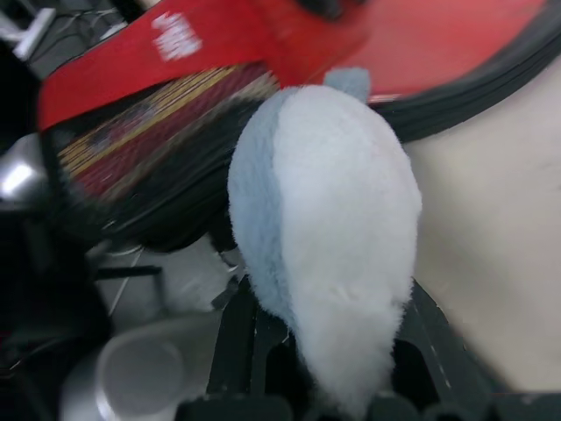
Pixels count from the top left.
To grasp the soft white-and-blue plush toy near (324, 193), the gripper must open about 3.4 cm.
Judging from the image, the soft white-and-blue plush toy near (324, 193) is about 5.9 cm long.
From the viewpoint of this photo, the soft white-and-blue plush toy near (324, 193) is 5.9 cm away.
